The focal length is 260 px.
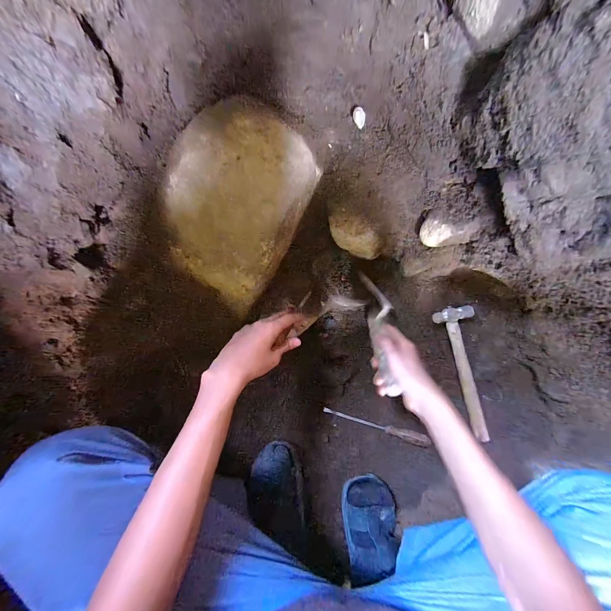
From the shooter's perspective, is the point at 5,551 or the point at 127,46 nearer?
the point at 5,551

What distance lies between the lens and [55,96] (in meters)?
0.301

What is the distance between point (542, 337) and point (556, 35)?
395 mm

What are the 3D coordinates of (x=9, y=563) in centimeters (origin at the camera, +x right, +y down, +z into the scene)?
(-28.0, 24.4, 24.8)

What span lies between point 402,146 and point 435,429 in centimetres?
44.2

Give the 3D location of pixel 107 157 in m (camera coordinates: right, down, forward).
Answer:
(-0.283, -0.211, 0.376)

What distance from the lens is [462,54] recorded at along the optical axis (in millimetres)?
339

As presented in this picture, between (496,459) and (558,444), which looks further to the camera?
(496,459)

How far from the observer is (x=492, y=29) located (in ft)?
0.945

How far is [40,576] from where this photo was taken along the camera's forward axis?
26.7 cm

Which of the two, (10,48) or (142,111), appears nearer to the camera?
(10,48)

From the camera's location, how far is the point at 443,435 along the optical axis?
34.4 centimetres

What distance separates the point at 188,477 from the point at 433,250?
0.487m

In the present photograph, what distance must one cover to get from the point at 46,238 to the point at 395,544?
0.762 m

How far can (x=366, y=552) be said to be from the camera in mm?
477

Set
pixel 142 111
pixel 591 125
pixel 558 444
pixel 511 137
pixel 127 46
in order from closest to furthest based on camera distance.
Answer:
pixel 591 125, pixel 511 137, pixel 127 46, pixel 142 111, pixel 558 444

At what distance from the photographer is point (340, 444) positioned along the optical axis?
0.575m

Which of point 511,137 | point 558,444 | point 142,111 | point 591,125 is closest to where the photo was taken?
point 591,125

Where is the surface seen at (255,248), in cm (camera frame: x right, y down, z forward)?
(-8.1, -9.2, 42.8)

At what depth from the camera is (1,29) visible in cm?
25.6

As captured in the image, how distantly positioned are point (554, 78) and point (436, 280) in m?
0.319

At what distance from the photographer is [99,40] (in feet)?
1.016

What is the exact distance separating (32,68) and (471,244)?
24.10 inches
